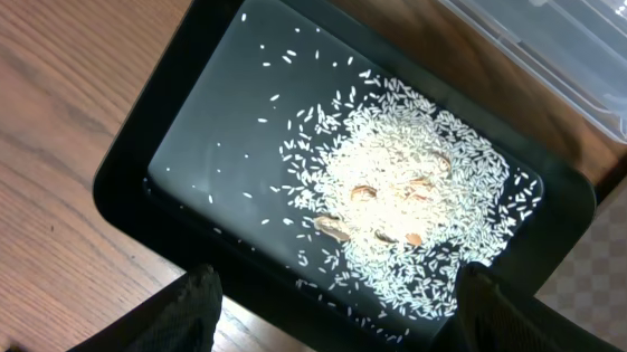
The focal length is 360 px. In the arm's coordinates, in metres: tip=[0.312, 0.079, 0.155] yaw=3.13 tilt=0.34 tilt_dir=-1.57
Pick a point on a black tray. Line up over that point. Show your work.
Black tray: pixel (177, 231)
Spot straight below the gripper: (334, 175)
Offset right in the picture: about -0.113 m
Offset up in the picture: about -0.042 m
Picture right, in the arm's axes = (cos(yaw), sin(yaw)) = (cos(3.13), sin(3.13)) = (-1.000, 0.012)
Picture up, in the arm's axes = (-sin(yaw), cos(yaw)) = (-0.012, -1.000)
Move = offset right * picture right + offset up * picture up = -0.113 * (-1.000, 0.012) + (-0.042) * (-0.012, -1.000) = (0.114, 0.041) m
Target = tip + move = (0.312, 0.079) + (0.114, 0.041) = (0.426, 0.120) m
Distance to move = sqrt(0.114^2 + 0.041^2) = 0.121 m
Lined up before the move (within 0.02 m)? 0.121 >= 0.02, so no
